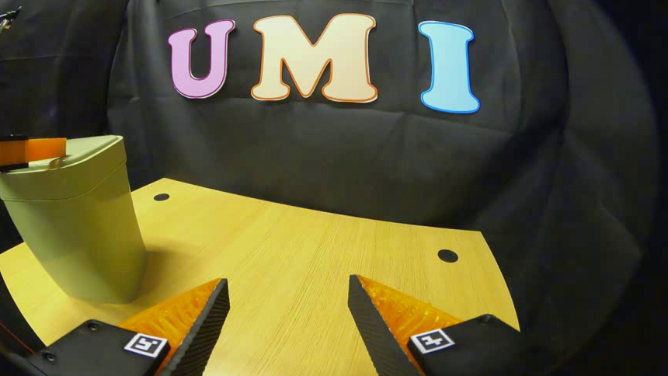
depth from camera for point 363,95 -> about 0.630 m
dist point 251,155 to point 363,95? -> about 0.385 m
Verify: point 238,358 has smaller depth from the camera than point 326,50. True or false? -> true
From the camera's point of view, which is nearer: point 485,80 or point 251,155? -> point 485,80
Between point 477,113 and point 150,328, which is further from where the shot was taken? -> point 477,113
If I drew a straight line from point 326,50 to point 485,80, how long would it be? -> about 0.451 m
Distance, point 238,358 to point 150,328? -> about 0.290 m
